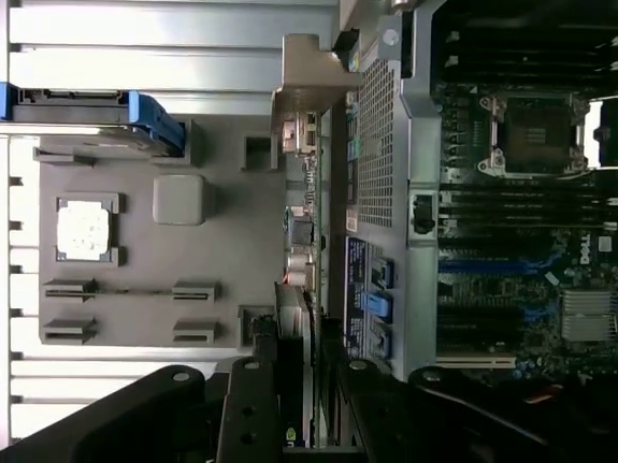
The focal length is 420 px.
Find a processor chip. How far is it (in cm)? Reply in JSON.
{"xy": [82, 228], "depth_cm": 35.6}
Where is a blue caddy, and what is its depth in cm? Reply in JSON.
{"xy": [70, 115], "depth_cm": 22.6}
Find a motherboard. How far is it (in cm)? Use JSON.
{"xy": [512, 216], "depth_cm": 36.6}
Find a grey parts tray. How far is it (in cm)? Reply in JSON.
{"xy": [231, 227], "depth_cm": 37.6}
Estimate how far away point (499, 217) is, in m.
0.366
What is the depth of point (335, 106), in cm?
36.4
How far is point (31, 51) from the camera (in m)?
0.376
